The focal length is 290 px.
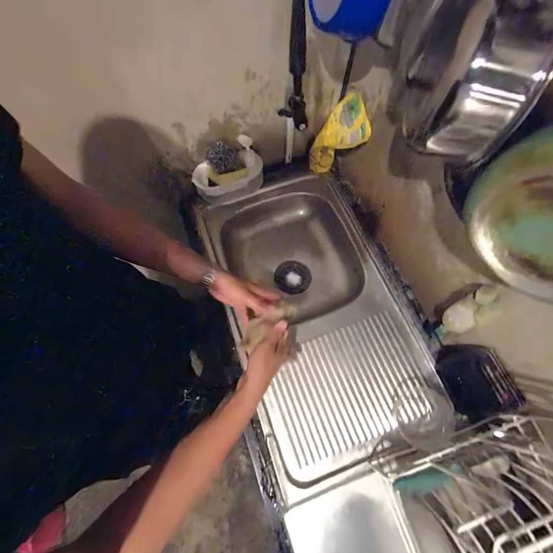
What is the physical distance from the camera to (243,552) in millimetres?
1146

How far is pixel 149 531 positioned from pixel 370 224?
2.538ft

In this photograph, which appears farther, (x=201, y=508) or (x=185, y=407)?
(x=201, y=508)

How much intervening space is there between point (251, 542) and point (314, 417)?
953mm

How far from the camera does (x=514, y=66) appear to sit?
290 millimetres

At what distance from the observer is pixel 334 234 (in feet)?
2.799

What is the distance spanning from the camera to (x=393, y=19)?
48.2cm

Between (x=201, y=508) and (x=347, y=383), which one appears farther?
(x=201, y=508)

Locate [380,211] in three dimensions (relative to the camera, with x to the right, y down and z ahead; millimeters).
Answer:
(282, -177, 772)

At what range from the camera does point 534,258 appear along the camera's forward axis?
1.079 ft

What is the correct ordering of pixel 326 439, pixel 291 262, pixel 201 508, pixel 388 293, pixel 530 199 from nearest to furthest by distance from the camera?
pixel 530 199
pixel 326 439
pixel 388 293
pixel 291 262
pixel 201 508

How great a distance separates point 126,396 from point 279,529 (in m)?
0.388

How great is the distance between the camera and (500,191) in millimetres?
315

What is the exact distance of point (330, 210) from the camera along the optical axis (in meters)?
0.848

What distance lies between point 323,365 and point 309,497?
0.844 feet

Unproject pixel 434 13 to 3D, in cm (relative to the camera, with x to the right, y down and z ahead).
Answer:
(21.5, -35.7, 38.8)

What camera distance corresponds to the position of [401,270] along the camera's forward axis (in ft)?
2.425

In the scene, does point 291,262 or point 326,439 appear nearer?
point 326,439

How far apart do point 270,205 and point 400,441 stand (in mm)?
684

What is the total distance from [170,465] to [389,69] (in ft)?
2.665

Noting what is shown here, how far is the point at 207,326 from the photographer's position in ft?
2.046

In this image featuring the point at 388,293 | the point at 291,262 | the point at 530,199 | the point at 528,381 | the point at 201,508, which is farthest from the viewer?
the point at 201,508

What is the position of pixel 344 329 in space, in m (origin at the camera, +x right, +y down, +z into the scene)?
(0.163, 0.129, 0.690)
